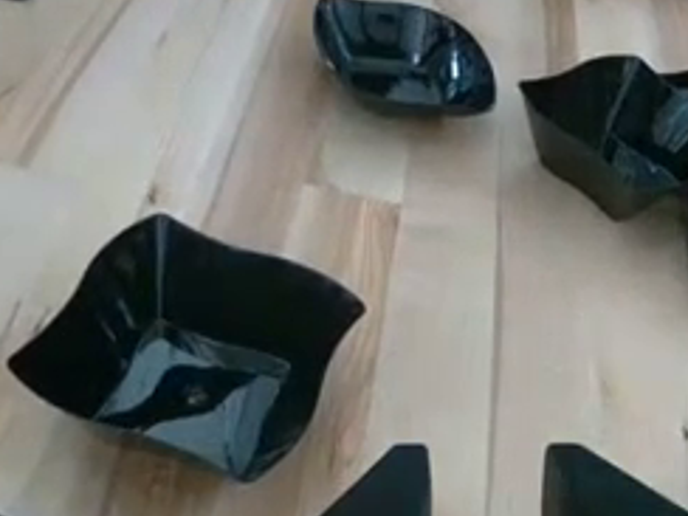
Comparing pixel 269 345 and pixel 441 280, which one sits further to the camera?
pixel 441 280

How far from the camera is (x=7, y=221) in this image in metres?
0.37

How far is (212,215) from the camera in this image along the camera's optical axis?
0.39 meters

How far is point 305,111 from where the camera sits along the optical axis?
0.45 meters

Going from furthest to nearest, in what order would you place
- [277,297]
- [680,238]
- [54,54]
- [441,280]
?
[54,54] → [680,238] → [441,280] → [277,297]

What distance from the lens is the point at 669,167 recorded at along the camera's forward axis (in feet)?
1.40

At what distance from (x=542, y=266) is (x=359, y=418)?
12.1 centimetres

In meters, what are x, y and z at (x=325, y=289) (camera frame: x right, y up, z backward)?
(-0.006, -0.011, -0.314)

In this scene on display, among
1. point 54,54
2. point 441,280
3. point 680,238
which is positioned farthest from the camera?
point 54,54

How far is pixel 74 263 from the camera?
35.7 centimetres

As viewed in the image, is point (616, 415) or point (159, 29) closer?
point (616, 415)

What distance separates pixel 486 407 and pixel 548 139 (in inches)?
6.20

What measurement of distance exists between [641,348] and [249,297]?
16.2 cm

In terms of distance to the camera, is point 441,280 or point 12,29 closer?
point 441,280

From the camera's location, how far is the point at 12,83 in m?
0.43

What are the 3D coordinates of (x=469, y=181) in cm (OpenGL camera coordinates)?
(6.0, 3.5, -43.0)

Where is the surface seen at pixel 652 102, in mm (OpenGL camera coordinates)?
(156, 78, -456)

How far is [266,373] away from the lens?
329 millimetres

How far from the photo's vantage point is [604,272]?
1.301ft

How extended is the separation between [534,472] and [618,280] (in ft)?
0.39

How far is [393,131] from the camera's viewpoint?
1.476 feet

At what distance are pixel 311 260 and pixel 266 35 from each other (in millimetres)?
171

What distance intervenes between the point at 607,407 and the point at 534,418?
0.03 metres
